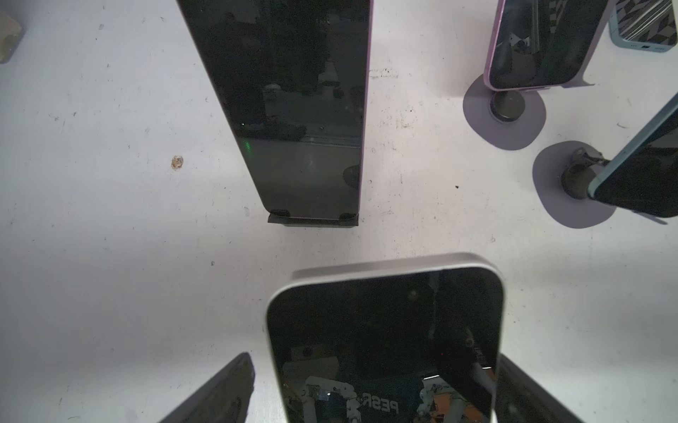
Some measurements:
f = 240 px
So which is further, point column 625, row 310 or the phone located at column 385, row 330? Return JSON. -> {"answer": "point column 625, row 310"}
Estimate the true distance between point column 91, row 220 and the phone located at column 385, row 330. I need it in mm. Return JSON. -> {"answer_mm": 273}
With point column 372, row 310 as zero, what's the depth of point column 89, row 106 (mm)? Return JSON. -> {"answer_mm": 147}
Please tell me the depth of point column 496, row 253 as seen from the camera. I need it in mm. Return JSON. -> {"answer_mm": 220}
